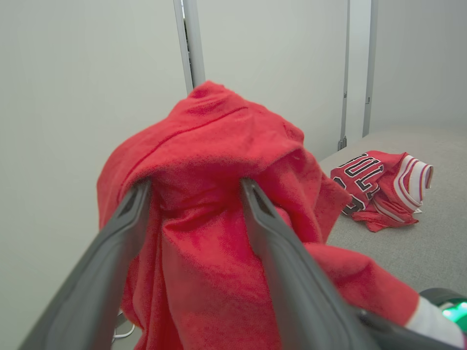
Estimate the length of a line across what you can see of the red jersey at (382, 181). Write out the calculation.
Actual size ~ 14.8 cm
Edge pixels: (377, 151), (392, 227)
Apparent size = sqrt((392 - 377)**2 + (227 - 151)**2) = 77 px
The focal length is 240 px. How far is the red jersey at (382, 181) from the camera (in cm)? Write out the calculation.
Depth = focal length * actual size / apparent size = 240 * 14.8 / 77 = 46.1 cm
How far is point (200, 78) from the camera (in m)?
0.741
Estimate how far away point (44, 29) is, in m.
0.470
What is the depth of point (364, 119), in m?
1.270
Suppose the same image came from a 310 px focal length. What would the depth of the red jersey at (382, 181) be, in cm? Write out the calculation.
Depth = focal length * actual size / apparent size = 310 * 14.8 / 77 = 59.6 cm
